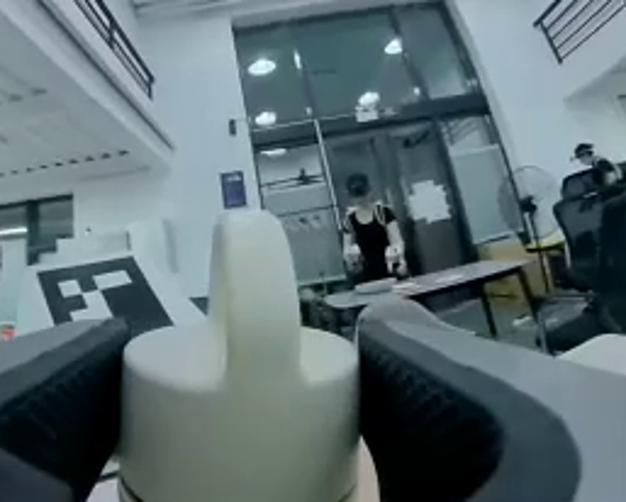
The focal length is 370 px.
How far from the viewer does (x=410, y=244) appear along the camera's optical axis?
480.5 cm

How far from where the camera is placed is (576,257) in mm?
2414

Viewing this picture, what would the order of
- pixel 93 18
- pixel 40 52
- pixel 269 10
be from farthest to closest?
pixel 269 10 > pixel 93 18 > pixel 40 52

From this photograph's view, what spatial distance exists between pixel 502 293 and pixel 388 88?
119.22 inches

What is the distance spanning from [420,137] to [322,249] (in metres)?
2.05

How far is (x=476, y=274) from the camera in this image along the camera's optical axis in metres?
2.15

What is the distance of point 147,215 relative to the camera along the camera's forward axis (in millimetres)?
4227

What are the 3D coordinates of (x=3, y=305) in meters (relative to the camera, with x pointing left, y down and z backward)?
(4.215, 1.050, -4.212)

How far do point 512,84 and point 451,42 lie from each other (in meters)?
1.14

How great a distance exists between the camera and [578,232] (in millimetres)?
2342

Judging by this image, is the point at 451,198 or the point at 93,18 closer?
the point at 93,18

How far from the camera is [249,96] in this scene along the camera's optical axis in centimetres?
460.3

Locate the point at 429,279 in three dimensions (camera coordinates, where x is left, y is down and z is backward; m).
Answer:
(-0.712, 0.185, -2.318)

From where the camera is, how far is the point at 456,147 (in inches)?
194.16

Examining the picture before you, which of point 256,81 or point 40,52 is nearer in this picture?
point 40,52

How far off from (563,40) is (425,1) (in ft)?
7.23

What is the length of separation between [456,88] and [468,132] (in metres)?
0.69

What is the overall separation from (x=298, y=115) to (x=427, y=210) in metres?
2.12

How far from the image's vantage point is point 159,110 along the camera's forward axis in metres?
4.25

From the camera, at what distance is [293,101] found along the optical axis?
4.68 m

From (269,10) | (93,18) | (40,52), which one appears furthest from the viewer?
(269,10)

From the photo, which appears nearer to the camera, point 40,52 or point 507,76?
point 40,52

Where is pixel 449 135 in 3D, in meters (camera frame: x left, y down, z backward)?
(-1.951, -1.523, -4.933)
